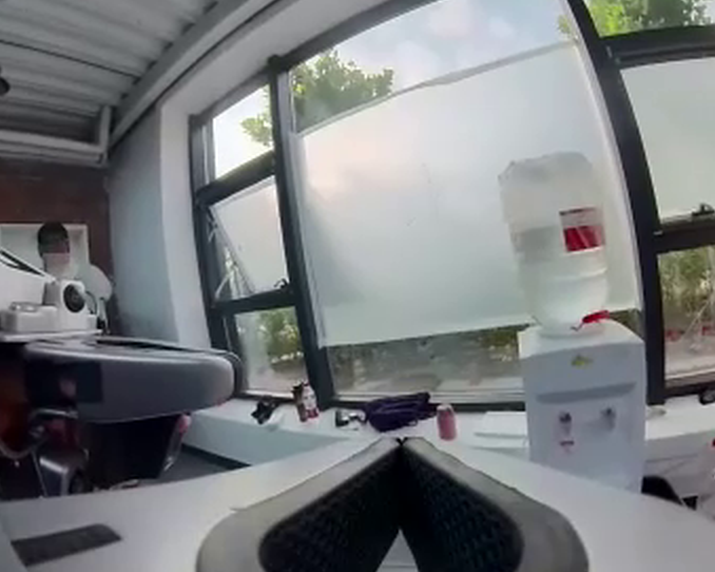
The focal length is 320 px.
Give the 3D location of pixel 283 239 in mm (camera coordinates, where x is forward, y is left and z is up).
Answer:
(1858, 434, 270)

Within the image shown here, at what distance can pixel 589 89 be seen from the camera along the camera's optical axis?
1041 millimetres

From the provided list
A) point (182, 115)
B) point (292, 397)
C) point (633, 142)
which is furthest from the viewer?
point (182, 115)

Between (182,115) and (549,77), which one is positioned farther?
(182,115)

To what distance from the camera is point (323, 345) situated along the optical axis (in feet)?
6.070

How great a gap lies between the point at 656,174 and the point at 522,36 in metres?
0.888

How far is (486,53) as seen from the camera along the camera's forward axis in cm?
125.0

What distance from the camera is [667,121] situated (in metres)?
0.882

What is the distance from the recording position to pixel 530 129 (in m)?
1.200

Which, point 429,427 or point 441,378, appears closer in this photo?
point 429,427

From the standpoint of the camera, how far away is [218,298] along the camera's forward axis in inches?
91.72

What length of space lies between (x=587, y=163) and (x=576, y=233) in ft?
0.644

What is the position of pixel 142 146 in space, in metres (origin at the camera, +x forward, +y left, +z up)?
(2.248, 1.747, 1.096)

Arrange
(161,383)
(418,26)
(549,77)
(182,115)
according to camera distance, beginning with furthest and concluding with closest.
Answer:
(182,115) > (418,26) > (549,77) > (161,383)

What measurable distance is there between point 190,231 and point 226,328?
76.9 cm

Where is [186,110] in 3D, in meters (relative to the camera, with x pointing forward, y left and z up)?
(2.218, 1.367, 1.353)

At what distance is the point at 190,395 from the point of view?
14.2cm

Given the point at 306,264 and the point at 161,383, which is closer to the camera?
the point at 161,383

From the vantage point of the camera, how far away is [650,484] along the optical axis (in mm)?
746

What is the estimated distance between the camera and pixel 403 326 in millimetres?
1600

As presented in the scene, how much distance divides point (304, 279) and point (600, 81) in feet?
5.743

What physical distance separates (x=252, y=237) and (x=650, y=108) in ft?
7.608

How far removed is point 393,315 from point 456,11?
5.366 ft
